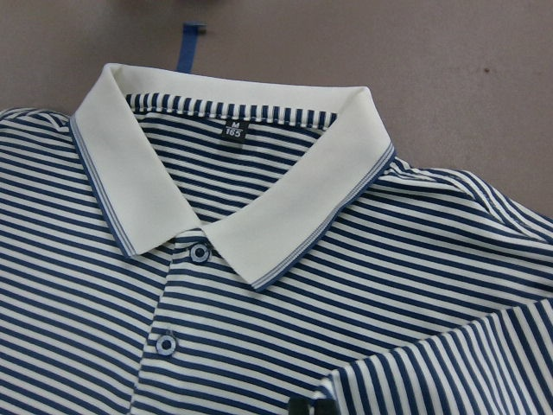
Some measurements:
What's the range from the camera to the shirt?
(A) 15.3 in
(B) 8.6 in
B
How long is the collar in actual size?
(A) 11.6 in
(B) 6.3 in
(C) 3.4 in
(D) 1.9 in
B
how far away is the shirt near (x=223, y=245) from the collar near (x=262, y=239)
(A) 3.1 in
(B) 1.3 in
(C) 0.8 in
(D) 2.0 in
C
